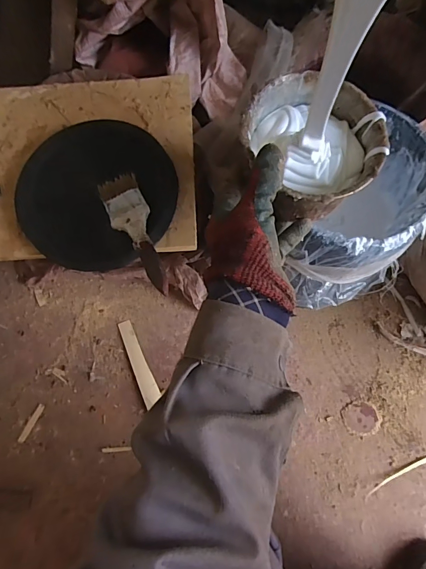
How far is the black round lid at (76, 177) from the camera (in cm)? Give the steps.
Edges: (14, 195), (178, 195)
True span across the view: about 22.2 cm
Apparent span = 178 - 14 = 164 px
Focal length: about 370 px
Depth = focal length * true span / apparent span = 370 * 22.2 / 164 = 50.1 cm
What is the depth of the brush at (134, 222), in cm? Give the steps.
Edges: (121, 176), (165, 295)
True span across the view: about 15.9 cm
Apparent span = sqrt((165 - 121)^2 + (295 - 176)^2) = 127 px
Depth = focal length * true span / apparent span = 370 * 15.9 / 127 = 46.3 cm
